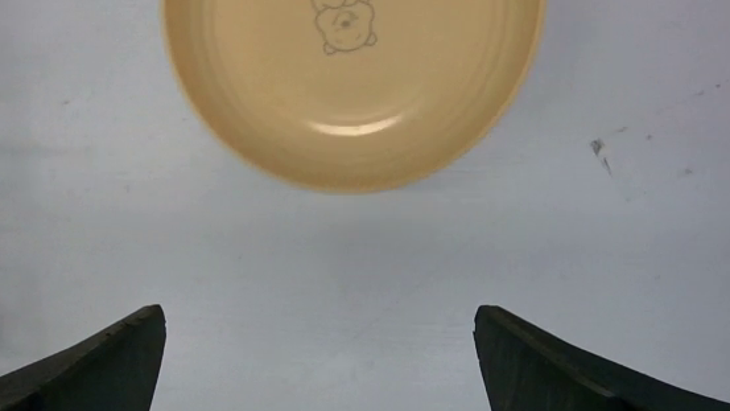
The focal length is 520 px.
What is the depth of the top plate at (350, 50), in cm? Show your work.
Actual size ≈ 19.5 cm
Opposite edges: (170, 53), (532, 53)
Size in the image = 532 − 170 = 362 px
Distance from the camera = focal length × actual size ÷ size in the image = 520 × 19.5 ÷ 362 = 28.0 cm
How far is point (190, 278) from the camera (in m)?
0.369
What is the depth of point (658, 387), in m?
0.084
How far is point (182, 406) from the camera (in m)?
0.384
